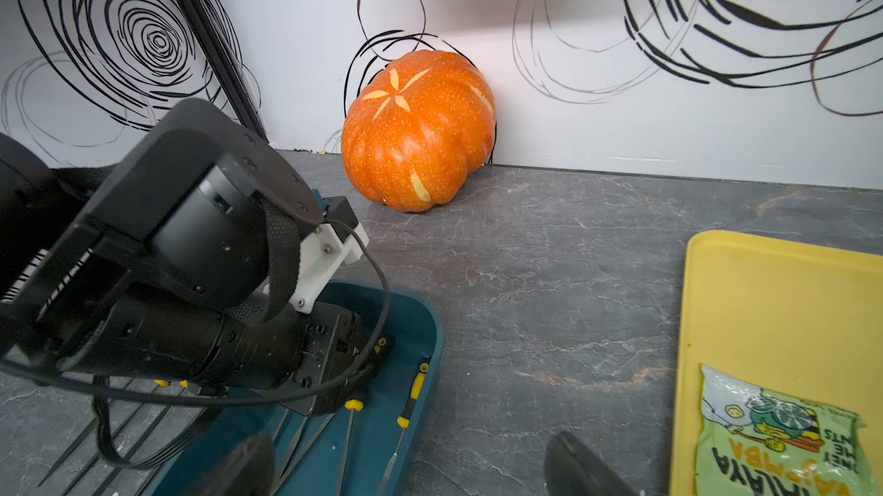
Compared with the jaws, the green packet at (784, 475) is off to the right.
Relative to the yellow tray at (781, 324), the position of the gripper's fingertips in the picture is lower.
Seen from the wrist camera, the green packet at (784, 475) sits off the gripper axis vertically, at 12.1 cm down.
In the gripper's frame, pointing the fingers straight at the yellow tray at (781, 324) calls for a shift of 31.7 cm right and 7.9 cm down.
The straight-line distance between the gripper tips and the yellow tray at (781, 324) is 36.7 cm.
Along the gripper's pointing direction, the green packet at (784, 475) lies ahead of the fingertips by 7.1 cm.
